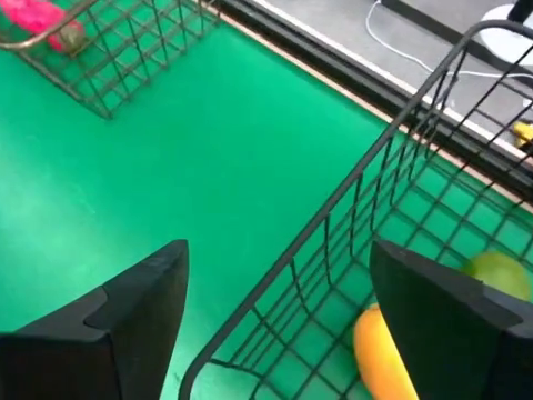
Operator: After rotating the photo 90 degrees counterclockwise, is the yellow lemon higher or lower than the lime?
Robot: Lower
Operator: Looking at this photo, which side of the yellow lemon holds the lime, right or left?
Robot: Right
